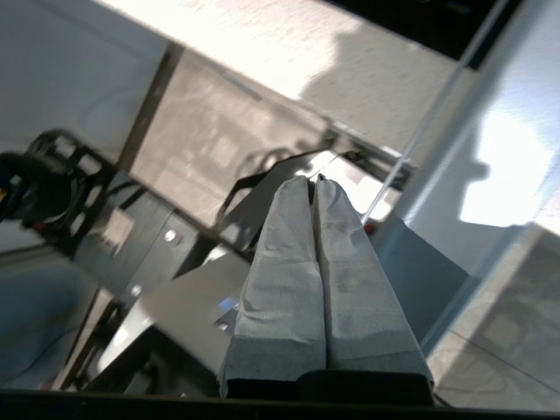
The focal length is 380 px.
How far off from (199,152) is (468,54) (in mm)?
1118

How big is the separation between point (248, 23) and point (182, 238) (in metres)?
0.266

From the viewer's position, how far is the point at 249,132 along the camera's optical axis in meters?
1.301

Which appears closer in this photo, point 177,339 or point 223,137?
point 177,339

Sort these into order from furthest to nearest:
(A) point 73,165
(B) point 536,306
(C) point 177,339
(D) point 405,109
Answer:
(B) point 536,306 → (A) point 73,165 → (D) point 405,109 → (C) point 177,339

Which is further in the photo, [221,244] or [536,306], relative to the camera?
[536,306]

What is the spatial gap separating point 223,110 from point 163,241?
0.912m

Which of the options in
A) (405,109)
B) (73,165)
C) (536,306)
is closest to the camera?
(405,109)

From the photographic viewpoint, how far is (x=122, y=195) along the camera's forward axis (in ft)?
1.636

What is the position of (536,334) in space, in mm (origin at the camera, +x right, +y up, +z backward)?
(806, -391, -1187)

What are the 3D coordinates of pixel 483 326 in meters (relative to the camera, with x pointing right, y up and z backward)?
(0.662, -0.381, -1.232)

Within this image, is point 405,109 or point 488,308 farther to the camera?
point 488,308

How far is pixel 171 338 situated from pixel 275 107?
1.113 meters

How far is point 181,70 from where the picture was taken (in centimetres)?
133.0

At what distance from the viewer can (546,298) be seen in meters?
1.166

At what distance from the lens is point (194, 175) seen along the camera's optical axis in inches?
53.71

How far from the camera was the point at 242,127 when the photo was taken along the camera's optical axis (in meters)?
1.305

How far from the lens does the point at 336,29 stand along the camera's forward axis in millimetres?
368

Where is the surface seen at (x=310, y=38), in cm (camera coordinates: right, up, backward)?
(3.0, 17.0, -37.5)

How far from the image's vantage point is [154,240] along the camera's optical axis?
0.493 m

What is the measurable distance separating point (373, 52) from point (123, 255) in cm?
39.2

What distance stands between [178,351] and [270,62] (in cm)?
29.0

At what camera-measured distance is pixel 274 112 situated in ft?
4.174
